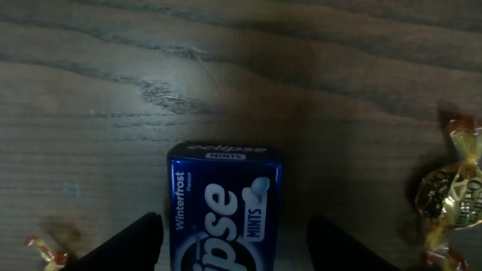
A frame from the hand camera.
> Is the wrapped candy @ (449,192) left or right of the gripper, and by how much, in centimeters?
8 to the right
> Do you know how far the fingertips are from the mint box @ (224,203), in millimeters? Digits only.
21
